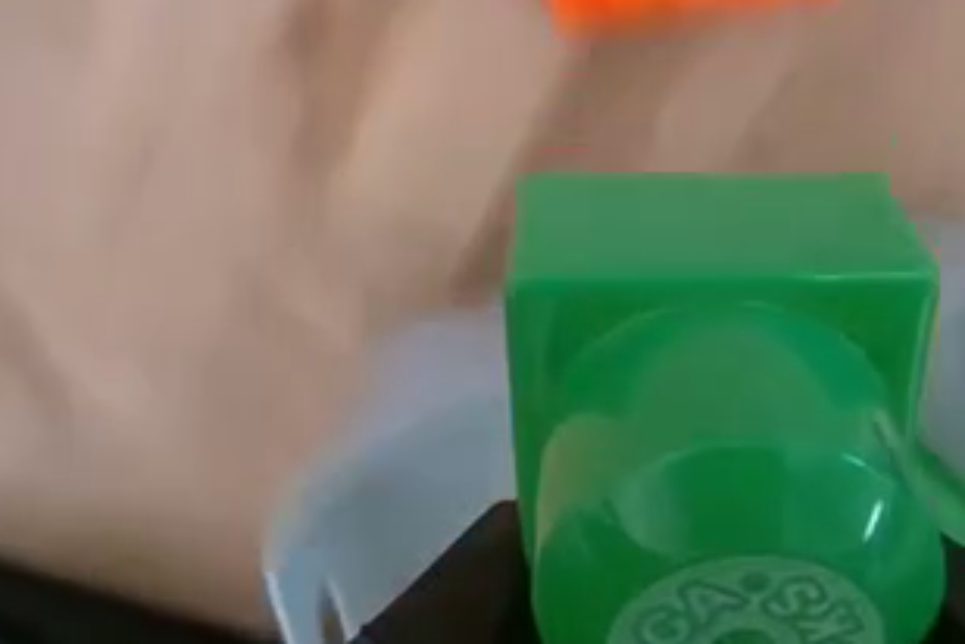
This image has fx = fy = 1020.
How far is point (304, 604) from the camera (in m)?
0.199
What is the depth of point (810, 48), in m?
0.242
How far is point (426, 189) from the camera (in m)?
0.239
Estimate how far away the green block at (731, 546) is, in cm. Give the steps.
Real size ≈ 2.8 cm
Opposite edges: (529, 553), (941, 540)
Apparent size = √((941 − 529)² + (553 − 540)²) = 412 px
Distance from the camera = focal length × real size ÷ apparent size = 1020 × 2.8 ÷ 412 = 6.9 cm
